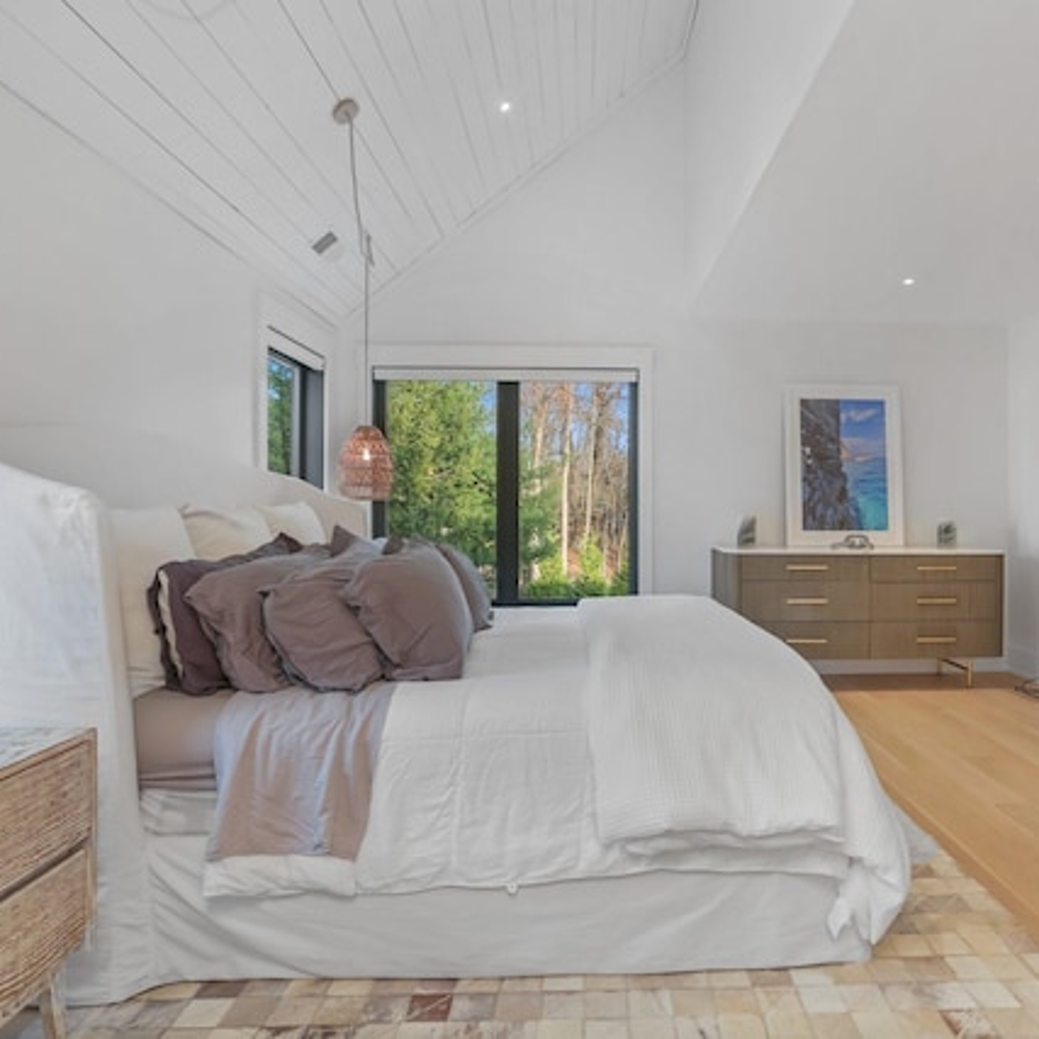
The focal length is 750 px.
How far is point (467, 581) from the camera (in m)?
2.725
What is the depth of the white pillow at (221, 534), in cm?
222.7
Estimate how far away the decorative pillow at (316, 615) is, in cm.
176.4
